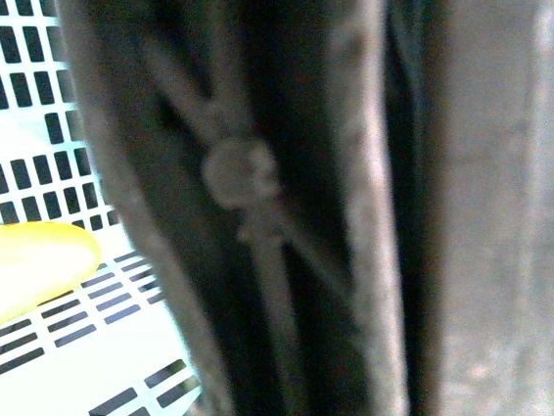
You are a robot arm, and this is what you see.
Please determine how far apart the point at <474, 139> and the point at <477, 102> are. (in cm) Return JSON.
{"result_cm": 0.6}
In this image, is the point at <477, 51> over 10 cm away from the camera? Return JSON.
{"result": false}
In this picture, how far from the camera is the point at <484, 129>? (in cm) Return JSON.
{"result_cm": 6.5}
Give me the depth of the point at <474, 139>. (in cm) Return JSON.
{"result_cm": 6.6}
How much is the distance from the point at <477, 51> to the point at <484, 129>? (in cm) Return JSON.
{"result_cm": 1.3}
camera to the point at <477, 102> distance pls
(in cm) Return JSON.
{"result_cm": 6.4}
